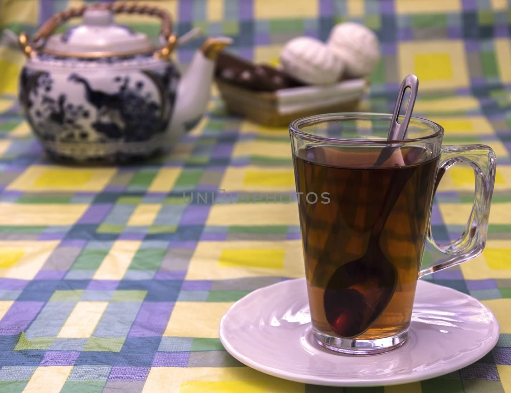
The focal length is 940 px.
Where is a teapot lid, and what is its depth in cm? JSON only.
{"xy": [98, 38], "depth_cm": 86.3}
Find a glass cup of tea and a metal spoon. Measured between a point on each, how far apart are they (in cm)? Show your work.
Glass cup of tea: at (375, 221), depth ≈ 46.0 cm
Metal spoon: at (374, 267), depth ≈ 46.7 cm
Offset across the image ≈ 2.3 cm
Depth offset = 46.7 - 46.0 = 0.7 cm
Total distance = sqrt(offset across the image^2 + depth offset^2) = sqrt(2.3^2 + 0.7^2) = 2.4 cm
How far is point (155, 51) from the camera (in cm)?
88.6
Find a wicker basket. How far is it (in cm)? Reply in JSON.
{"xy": [270, 106], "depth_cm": 100.3}
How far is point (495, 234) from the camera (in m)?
0.657
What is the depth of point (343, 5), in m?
1.217
